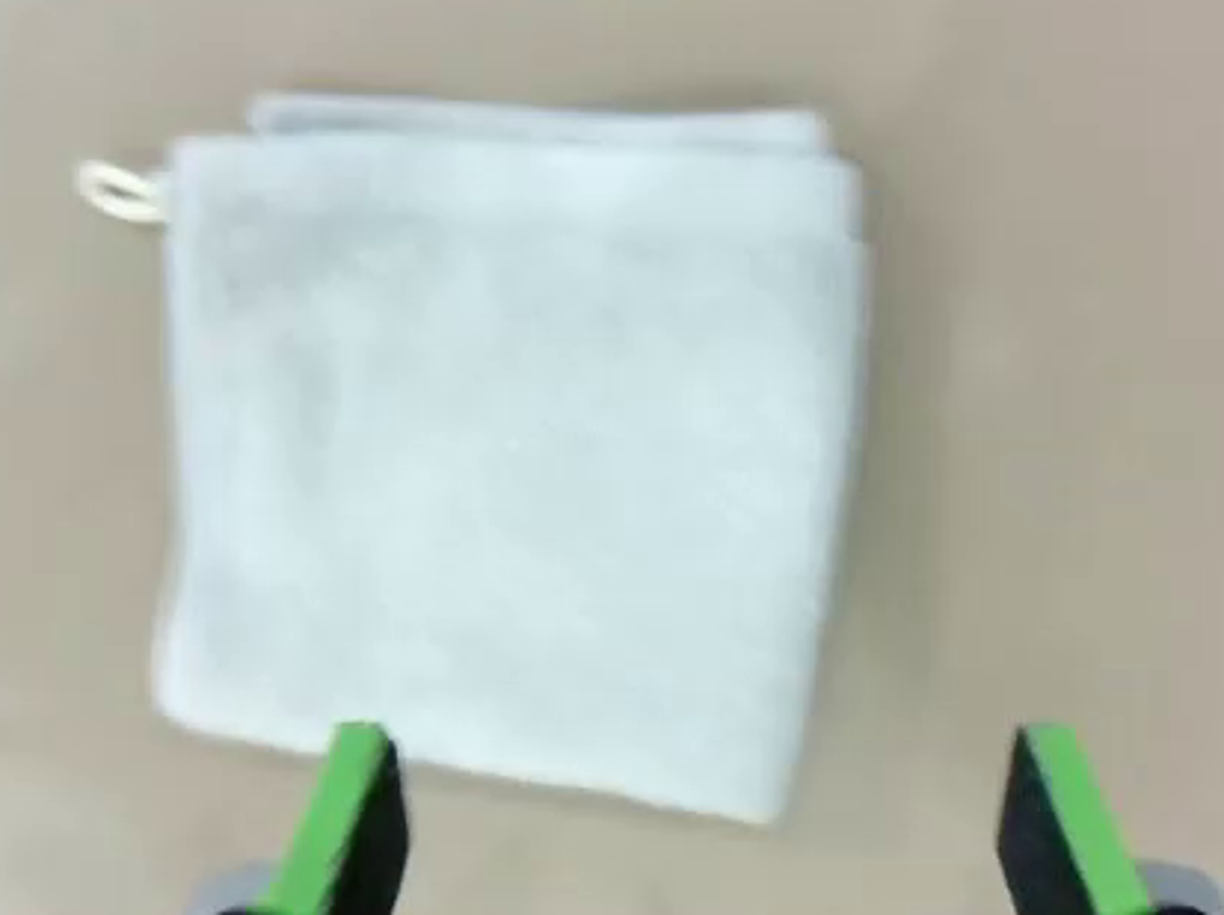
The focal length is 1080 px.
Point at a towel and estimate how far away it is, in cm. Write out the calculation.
Position in the image: (517, 371)
Opposite edges: (492, 770), (516, 111)
Size in pixels = sqrt((516 - 492)**2 + (770 - 111)**2) = 659 px
Actual size ~ 18.3 cm
Depth = focal length * actual size / size in pixels = 1080 * 18.3 / 659 = 30.0 cm
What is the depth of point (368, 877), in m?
0.11
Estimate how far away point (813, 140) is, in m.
0.26
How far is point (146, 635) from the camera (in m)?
0.32
